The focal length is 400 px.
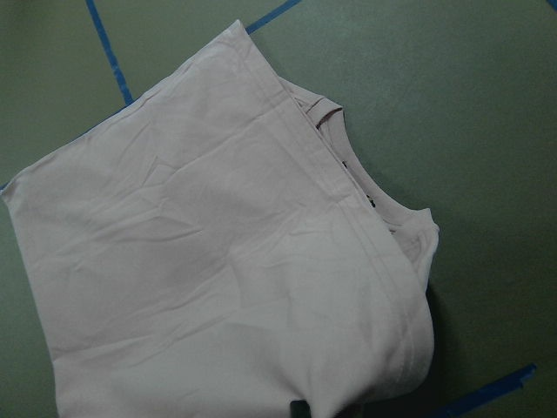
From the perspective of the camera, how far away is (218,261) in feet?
1.210

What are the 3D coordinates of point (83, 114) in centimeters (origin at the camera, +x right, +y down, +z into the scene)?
(-22.9, -10.9, 47.0)

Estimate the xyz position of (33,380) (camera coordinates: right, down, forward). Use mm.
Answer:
(-242, 171, 394)

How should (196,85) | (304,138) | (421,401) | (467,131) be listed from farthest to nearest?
(196,85), (304,138), (467,131), (421,401)

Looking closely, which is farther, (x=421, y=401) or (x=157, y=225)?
(x=157, y=225)

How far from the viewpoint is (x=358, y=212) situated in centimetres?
32.2

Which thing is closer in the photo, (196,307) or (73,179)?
(196,307)

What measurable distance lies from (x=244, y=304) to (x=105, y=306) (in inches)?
5.96

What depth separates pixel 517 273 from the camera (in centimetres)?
29.8

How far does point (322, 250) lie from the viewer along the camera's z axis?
317mm

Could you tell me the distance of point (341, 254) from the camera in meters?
0.303

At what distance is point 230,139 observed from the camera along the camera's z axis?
40.2cm

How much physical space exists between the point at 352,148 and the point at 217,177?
13.1cm

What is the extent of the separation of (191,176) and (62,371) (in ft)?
0.738

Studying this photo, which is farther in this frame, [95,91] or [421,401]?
[95,91]

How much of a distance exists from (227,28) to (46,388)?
0.412 metres

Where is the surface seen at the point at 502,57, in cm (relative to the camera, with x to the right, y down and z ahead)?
(19.2, -12.9, 34.5)

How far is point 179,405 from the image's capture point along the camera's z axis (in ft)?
1.044

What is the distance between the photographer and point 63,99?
19.18 inches

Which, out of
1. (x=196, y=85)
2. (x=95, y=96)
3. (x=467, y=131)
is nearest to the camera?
(x=467, y=131)

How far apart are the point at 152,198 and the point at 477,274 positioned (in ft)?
0.991

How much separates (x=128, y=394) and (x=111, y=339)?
2.25 inches

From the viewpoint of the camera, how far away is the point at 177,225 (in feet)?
1.272
